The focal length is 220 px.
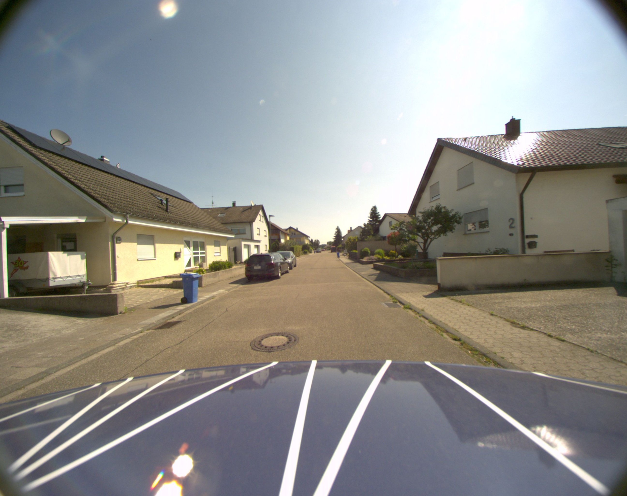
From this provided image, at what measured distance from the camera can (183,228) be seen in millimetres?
13318

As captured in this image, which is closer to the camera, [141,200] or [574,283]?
[574,283]

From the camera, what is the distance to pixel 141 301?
8041mm

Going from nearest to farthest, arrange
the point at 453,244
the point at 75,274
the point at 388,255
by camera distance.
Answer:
1. the point at 75,274
2. the point at 453,244
3. the point at 388,255

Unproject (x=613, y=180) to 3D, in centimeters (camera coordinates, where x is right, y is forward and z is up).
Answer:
(1283, 946, 298)

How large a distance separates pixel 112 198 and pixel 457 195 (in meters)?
18.6

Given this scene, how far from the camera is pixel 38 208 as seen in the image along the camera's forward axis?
30.3ft

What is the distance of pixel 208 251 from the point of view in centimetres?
1722

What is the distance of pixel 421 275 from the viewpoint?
981cm

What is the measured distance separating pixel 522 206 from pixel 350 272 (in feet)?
29.7

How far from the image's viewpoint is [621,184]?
9.20 metres

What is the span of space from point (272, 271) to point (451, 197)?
12395 mm

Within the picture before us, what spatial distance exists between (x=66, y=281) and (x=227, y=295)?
549 centimetres

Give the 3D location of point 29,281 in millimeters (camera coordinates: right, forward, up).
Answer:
(-9603, 7420, -1025)

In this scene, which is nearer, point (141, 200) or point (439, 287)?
point (439, 287)

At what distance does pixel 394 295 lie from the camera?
7.41 metres

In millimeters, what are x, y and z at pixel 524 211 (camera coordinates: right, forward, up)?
(9202, 9642, 1685)

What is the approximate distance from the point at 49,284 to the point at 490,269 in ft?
47.2

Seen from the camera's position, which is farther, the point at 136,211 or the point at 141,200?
the point at 141,200

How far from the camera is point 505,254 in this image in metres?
10.0

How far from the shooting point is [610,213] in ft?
21.5

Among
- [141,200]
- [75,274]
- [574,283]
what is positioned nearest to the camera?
[574,283]

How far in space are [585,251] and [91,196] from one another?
68.9 feet
